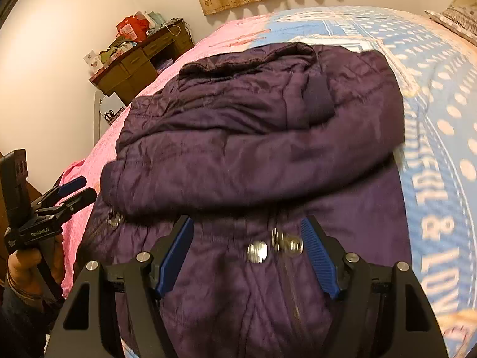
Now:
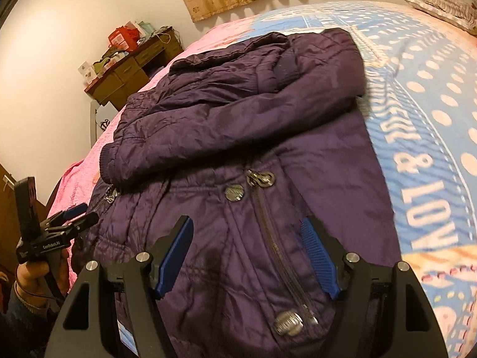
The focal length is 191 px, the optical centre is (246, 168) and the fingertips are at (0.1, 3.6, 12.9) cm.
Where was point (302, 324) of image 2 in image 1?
out of view
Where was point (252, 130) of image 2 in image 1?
[283, 186]
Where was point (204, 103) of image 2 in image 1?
[221, 129]
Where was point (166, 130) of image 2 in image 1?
[176, 163]
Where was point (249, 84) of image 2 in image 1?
[276, 115]
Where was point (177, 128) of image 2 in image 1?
[189, 162]
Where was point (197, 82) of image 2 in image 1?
[212, 97]
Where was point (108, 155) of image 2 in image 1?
[110, 180]
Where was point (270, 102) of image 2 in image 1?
[304, 151]
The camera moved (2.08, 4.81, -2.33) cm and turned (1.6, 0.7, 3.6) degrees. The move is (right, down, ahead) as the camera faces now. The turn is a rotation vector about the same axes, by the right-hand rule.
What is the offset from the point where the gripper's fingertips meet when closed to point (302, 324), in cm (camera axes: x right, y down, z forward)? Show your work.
Same point in image 1: out of view, so can't triangulate
Depth by eye: about 7.4 cm
Right of the camera: about 3.1 cm
Down from the camera: about 8.5 cm
From the fingertips = (right, down, depth) - fingertips = (3.1, 8.5, 7.4) - (0.1, 3.6, 12.9) = (3.0, 4.9, -5.5) cm
Would the fingertips close on that exact spot? no
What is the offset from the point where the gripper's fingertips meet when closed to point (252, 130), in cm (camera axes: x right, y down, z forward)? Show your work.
Same point in image 1: (283, 186)
Lens distortion: small
Without the rotation = (283, 186) rotated by (-1.6, -0.7, -3.6) degrees = (282, 189)
Parallax in y = 189 - 130 = 59 px
Pixels from centre = 189 - 168 = 21 px
Depth = (focal length * move down - pixels from centre * move ahead) / parallax = (191 * 4.81 - 21 * (-2.33)) / 59 = (918.71 - (-48.93)) / 59 = 967.64 / 59 = 16.4 cm
Right of the camera = (x - centre x) * depth / focal length = (252 - 246) * 16.4 / 191 = 0.5 cm
Down from the camera = (y - centre y) * depth / focal length = (130 - 168) * 16.4 / 191 = -3.3 cm
From the fingertips = (right, down, depth) - fingertips = (0.5, -3.3, 16.4) - (0.1, 3.6, 12.9) = (0.4, -6.9, 3.5) cm
Would the fingertips close on that exact spot? no
